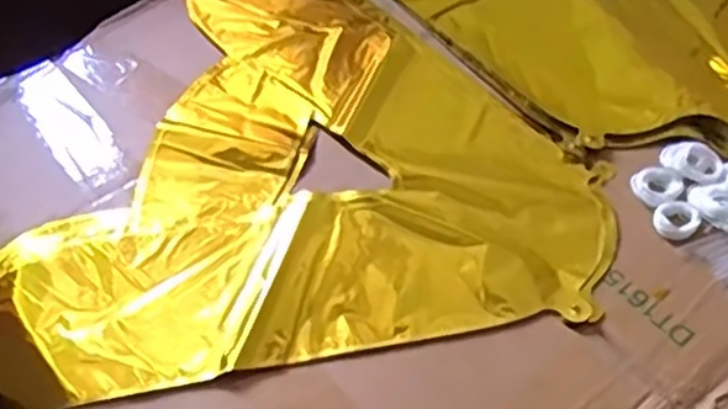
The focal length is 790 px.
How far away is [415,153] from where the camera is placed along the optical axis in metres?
0.51

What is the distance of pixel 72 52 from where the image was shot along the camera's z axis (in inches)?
23.22

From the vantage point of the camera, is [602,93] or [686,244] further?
[602,93]

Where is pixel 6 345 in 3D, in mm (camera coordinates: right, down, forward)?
(-203, 80, 435)

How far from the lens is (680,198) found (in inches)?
19.30

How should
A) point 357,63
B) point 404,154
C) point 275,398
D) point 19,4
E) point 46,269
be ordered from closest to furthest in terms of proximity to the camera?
point 275,398 → point 46,269 → point 404,154 → point 357,63 → point 19,4

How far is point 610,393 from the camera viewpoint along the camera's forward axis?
1.361 ft

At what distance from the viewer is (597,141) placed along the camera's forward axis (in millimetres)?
522

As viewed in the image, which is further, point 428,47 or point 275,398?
point 428,47

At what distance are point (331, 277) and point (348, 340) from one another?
0.130 feet

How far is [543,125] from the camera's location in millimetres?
535

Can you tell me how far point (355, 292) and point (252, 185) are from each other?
10.3 cm

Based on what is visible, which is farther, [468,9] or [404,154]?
[468,9]

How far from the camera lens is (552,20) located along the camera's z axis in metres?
0.59

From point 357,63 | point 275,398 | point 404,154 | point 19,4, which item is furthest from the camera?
point 19,4

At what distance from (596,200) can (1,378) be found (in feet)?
1.20

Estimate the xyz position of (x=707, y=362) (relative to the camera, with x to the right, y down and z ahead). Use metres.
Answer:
(0.180, 0.083, 0.427)

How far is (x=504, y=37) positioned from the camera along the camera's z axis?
0.58 meters

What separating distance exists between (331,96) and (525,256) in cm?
17.4

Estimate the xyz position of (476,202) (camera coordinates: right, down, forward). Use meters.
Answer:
(0.069, -0.001, 0.490)

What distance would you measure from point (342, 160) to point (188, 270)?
4.83 inches

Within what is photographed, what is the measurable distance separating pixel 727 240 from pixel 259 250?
10.74 inches

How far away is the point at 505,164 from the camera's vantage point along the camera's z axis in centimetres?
51.1
